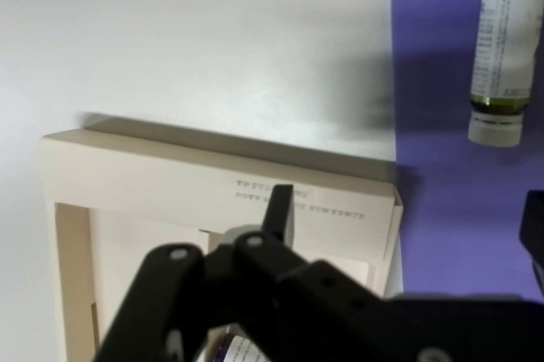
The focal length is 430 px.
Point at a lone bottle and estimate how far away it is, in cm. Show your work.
Position in the image: (509, 39)
Edge pixels: (476, 42), (537, 49)
Apparent size = √((537 − 476)² + (49 − 42)²) = 61 px
Real size ≈ 2.4 cm
Depth = focal length × real size ÷ apparent size = 430 × 2.4 ÷ 61 = 16.9 cm
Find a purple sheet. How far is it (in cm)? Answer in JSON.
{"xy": [456, 222], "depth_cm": 22.0}
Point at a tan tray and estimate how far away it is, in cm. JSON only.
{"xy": [148, 173], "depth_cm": 20.9}
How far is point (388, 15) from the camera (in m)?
0.197
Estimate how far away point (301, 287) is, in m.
0.089
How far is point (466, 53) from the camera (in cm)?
19.5
